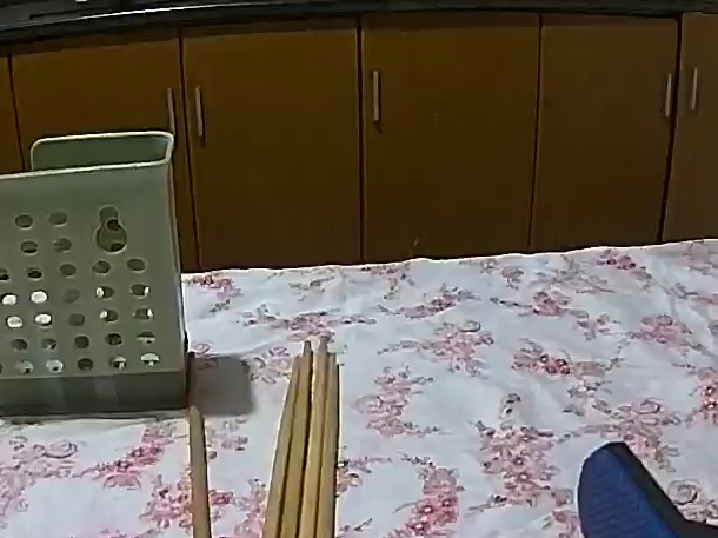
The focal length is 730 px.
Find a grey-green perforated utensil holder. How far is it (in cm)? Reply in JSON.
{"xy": [61, 265], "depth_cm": 36.3}
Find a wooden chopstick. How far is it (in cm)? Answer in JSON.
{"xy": [199, 445], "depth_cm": 36.5}
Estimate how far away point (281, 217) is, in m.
1.654
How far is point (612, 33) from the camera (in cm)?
152.0
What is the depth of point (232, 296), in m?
0.527
